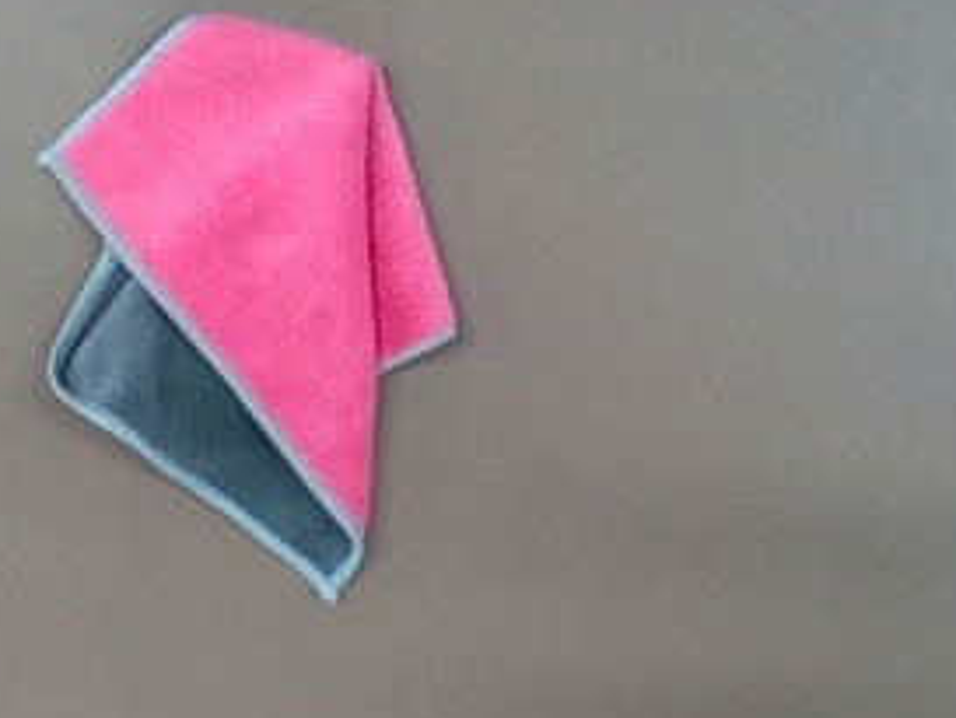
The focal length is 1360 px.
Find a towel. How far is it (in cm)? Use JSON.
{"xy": [271, 278], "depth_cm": 53.9}
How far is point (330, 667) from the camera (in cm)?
58.5
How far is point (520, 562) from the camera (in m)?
0.575
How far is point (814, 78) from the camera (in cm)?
53.1
